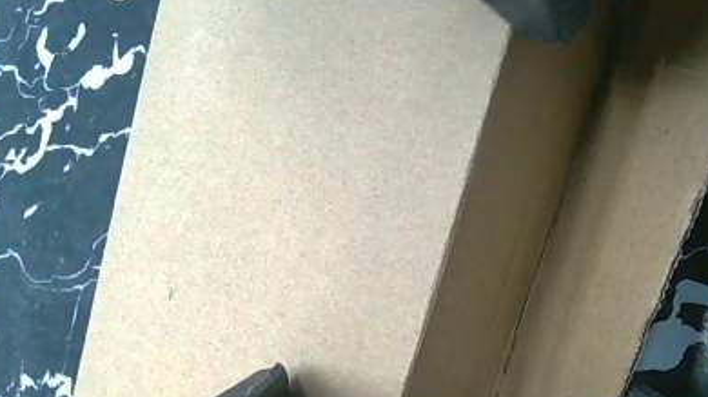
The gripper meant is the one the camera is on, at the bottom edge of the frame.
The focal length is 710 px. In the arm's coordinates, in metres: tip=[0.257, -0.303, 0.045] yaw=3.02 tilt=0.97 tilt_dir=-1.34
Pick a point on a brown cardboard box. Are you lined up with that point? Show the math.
Brown cardboard box: at (387, 196)
Spot straight below the gripper: (448, 395)
Gap right in the picture ≈ -0.004 m
Gap up in the picture ≈ 0.040 m
Picture right, in the arm's axes = (cos(yaw), sin(yaw)) = (cos(3.02), sin(3.02)) = (-0.993, 0.121)
Picture up, in the arm's axes = (-sin(yaw), cos(yaw)) = (-0.121, -0.993)
Move = gap right × picture right + gap up × picture up = -0.004 × (-0.993, 0.121) + 0.040 × (-0.121, -0.993) = (-0.001, -0.040) m
Target = tip + move = (0.257, -0.303) + (-0.001, -0.040) = (0.256, -0.343) m
Length of the move = √((-0.001)² + (-0.040)²) = 0.040 m
Lined up (within 0.02 m)? 0.040 ≥ 0.02, so no
